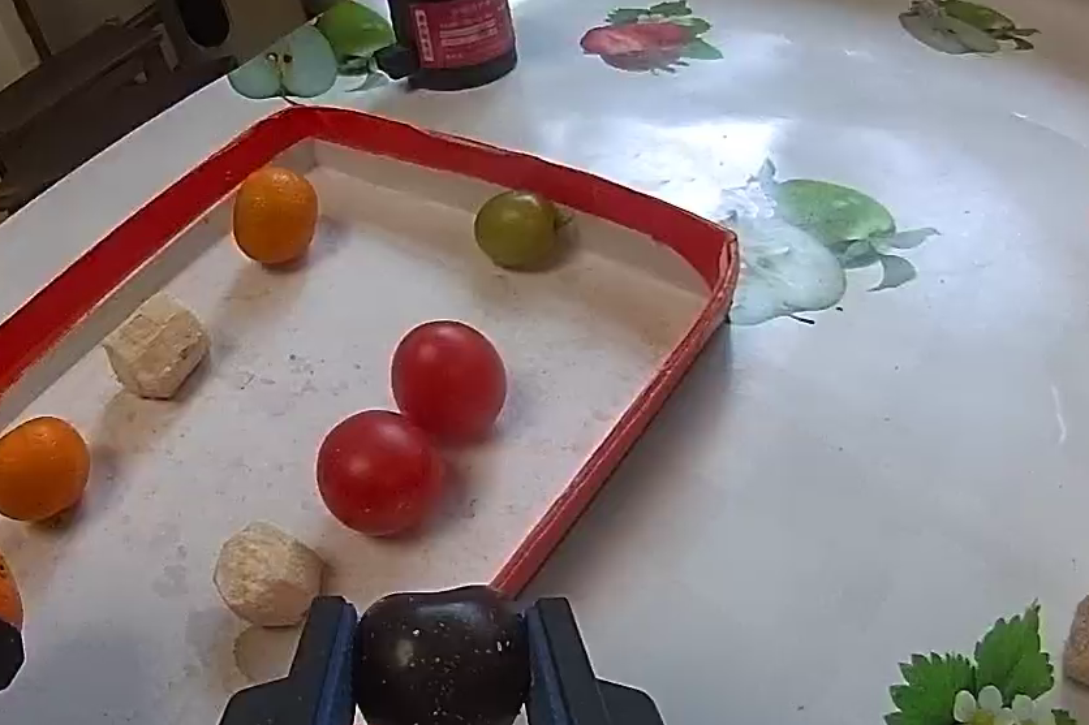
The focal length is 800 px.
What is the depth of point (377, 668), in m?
0.112
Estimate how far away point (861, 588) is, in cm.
17.5
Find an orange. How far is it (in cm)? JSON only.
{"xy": [33, 473], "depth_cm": 21.9}
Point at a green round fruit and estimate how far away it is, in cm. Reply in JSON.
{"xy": [517, 225], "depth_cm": 25.4}
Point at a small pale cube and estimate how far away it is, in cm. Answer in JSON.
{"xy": [155, 344], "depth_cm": 24.7}
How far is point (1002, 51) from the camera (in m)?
0.322
